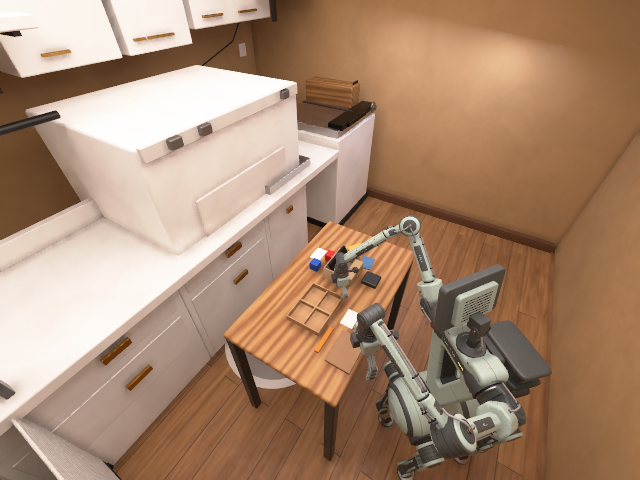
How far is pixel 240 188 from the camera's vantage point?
189.5 cm

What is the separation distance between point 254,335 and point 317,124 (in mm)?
1947

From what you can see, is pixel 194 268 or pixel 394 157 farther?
pixel 394 157

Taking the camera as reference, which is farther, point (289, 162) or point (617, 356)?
point (289, 162)

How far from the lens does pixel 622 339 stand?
4.958 feet

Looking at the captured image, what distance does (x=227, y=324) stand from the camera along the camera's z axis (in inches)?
87.63

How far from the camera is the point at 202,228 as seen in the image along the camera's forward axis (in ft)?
5.768

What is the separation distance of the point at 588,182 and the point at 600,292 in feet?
3.954

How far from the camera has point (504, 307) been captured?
2.538 metres

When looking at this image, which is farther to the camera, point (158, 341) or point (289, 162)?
point (289, 162)

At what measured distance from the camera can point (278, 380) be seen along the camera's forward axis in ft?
6.862

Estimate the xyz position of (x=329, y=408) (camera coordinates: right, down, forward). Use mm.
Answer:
(38, 682, 1234)

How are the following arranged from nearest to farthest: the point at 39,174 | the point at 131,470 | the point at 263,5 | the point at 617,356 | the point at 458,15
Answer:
the point at 617,356, the point at 131,470, the point at 39,174, the point at 458,15, the point at 263,5

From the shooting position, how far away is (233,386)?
81.18 inches

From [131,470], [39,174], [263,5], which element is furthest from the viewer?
[263,5]

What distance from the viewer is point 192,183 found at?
5.207 ft

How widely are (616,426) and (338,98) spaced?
2.954 meters

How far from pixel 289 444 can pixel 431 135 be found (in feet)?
9.450

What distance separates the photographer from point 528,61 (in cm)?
234.9

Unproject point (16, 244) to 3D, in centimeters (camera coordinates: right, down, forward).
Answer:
(-160.0, 2.4, 160.7)

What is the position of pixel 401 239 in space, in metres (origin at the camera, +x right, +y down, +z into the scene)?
(0.849, -0.005, 3.177)

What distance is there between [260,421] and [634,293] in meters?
2.186

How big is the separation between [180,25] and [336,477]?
302.5 cm
